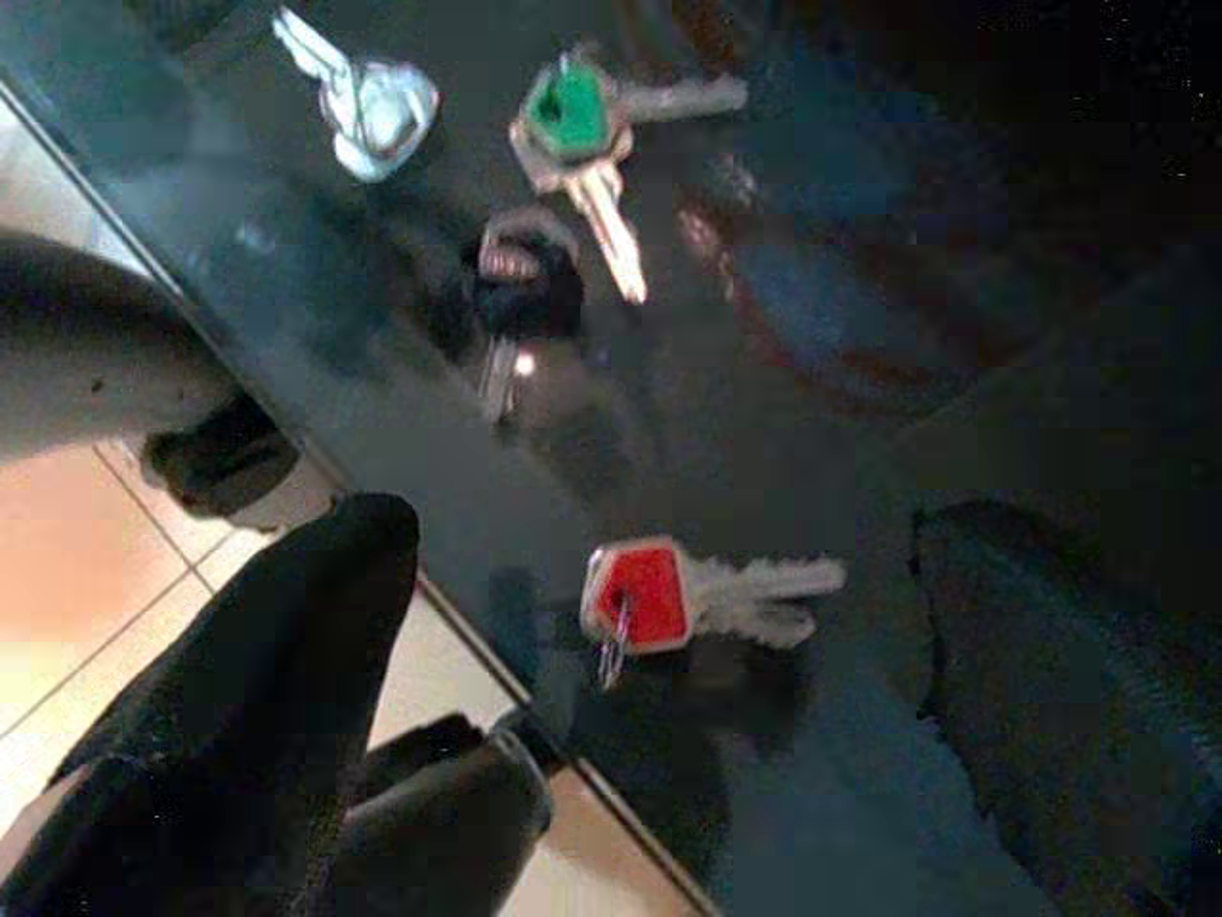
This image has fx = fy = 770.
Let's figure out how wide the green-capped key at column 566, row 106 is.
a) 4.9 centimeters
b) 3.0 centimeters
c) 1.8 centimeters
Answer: c
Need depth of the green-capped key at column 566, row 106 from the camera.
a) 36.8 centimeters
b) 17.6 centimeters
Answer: b
